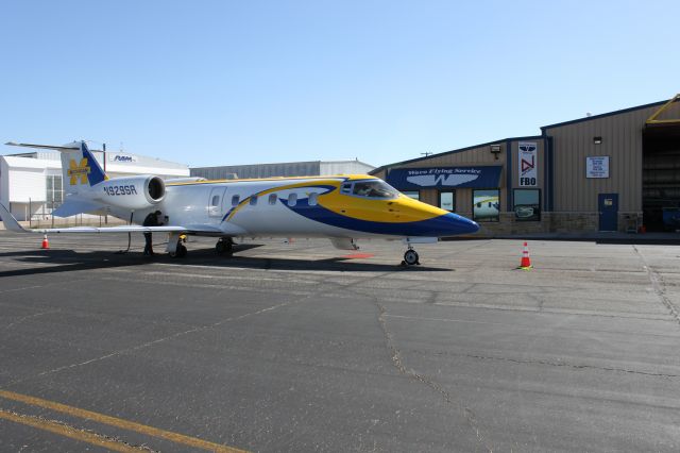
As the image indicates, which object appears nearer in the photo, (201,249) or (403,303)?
(403,303)

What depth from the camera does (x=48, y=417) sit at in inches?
173

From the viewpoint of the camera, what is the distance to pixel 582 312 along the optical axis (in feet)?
27.7

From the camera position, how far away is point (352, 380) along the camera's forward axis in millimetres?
5262

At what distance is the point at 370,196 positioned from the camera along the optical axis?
48.7ft

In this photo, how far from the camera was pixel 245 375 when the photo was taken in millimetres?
5410

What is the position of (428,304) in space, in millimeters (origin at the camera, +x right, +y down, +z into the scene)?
(1570, 1382, 9117)

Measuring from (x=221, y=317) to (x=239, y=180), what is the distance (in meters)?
11.4

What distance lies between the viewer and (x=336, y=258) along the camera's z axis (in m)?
16.9

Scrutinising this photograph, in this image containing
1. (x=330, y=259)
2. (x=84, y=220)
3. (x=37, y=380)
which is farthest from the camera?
(x=84, y=220)

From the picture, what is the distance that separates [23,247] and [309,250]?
46.6 ft

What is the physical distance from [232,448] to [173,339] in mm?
3340

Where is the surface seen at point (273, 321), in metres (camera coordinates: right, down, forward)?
(-1.01, 1.45, 7.86)

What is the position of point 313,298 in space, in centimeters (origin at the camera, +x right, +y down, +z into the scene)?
(-50, 137, 984)

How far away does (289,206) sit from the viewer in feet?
53.5

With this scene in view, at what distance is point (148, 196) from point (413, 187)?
19.2 metres

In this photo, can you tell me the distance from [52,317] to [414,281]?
287 inches

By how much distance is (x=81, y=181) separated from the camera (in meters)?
20.2

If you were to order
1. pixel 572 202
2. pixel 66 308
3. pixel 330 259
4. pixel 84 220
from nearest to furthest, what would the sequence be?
pixel 66 308, pixel 330 259, pixel 572 202, pixel 84 220

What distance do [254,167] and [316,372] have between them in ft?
209

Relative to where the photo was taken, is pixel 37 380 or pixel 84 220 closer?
pixel 37 380

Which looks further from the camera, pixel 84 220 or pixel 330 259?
pixel 84 220

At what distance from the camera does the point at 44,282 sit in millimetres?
12344
